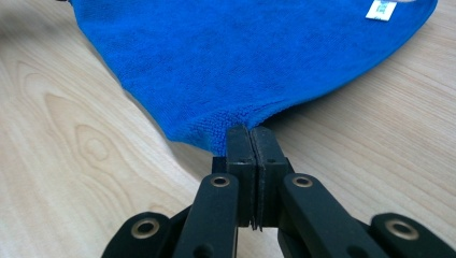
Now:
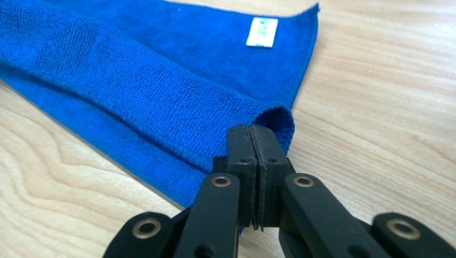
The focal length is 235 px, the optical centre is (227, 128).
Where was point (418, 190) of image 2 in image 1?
out of view
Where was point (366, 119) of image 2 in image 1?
out of view
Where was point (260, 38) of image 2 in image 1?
[379, 13]
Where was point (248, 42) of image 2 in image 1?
[368, 15]
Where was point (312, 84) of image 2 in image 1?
[418, 52]
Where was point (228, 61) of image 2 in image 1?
[348, 26]
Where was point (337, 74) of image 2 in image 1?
[441, 49]
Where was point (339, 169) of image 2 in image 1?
[438, 108]
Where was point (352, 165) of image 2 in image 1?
[450, 107]
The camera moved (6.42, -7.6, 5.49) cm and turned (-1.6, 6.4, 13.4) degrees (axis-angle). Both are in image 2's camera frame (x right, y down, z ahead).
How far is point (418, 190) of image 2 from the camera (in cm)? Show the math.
Same point in image 1: out of view, so can't triangulate
Estimated depth ≈ 12.0 cm
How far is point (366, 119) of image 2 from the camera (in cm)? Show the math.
Same point in image 1: out of view, so can't triangulate
Estimated depth ≈ 14.4 cm
